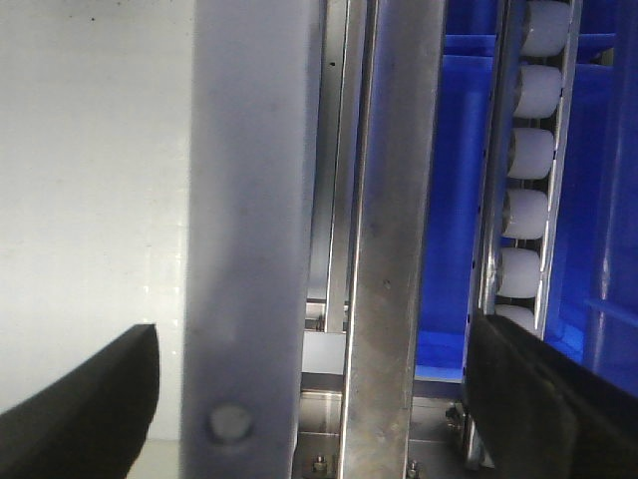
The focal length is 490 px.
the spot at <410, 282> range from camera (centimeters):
26.1
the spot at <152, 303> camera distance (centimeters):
28.1
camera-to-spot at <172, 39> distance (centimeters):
27.5
